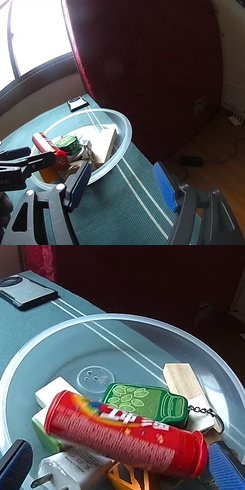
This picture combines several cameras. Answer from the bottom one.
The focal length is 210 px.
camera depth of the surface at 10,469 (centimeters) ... 7.7
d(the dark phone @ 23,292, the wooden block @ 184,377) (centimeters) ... 29.6
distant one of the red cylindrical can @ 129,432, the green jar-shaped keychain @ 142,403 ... green jar-shaped keychain
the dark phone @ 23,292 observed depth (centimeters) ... 32.6
